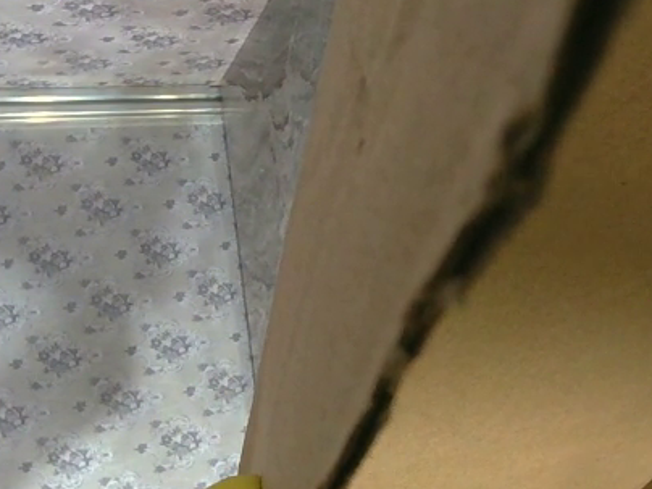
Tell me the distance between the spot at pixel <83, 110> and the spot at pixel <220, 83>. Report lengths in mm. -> 170 mm
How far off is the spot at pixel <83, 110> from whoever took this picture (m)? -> 0.740 m
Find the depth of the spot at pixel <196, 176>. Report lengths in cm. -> 79.6 cm
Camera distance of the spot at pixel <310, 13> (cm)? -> 51.1 cm
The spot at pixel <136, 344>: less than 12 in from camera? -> No
